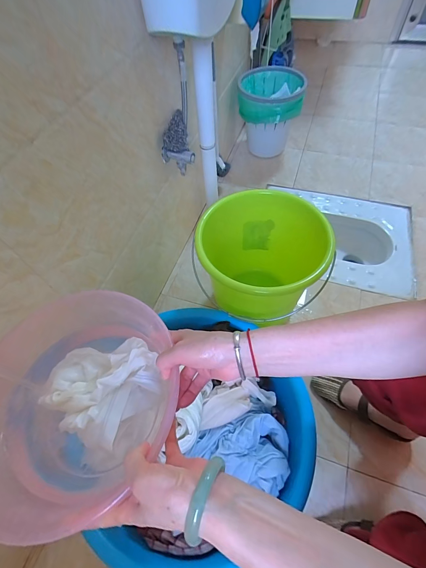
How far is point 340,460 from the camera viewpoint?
0.66 metres

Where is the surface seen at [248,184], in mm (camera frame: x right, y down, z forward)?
(150, -426, 1204)

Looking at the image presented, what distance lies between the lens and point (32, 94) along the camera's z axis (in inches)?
14.85

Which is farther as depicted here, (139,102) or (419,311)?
(139,102)

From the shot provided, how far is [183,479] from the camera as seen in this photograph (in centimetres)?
24.7

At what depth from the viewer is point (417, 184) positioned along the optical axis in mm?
1136

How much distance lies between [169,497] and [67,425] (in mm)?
221

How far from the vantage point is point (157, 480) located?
247mm

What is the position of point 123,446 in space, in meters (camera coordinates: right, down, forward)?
(-0.174, 0.318, 0.551)

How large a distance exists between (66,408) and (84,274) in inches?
9.85

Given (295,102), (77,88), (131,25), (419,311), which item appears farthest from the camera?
(295,102)

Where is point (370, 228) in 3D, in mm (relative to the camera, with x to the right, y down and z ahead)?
(612, -214, 1093)

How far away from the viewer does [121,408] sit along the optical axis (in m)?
0.40

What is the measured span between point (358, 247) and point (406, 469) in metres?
0.77

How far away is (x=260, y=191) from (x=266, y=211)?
56mm

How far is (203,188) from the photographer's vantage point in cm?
101.5

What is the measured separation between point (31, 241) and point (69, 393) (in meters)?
0.23

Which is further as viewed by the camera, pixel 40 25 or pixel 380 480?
pixel 380 480

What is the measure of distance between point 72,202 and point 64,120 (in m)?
0.12

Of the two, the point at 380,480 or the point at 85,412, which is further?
the point at 380,480

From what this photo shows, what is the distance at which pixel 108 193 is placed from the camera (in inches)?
22.05

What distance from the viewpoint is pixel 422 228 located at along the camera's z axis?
1025mm

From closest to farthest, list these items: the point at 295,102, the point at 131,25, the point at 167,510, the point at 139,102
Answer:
the point at 167,510 < the point at 131,25 < the point at 139,102 < the point at 295,102
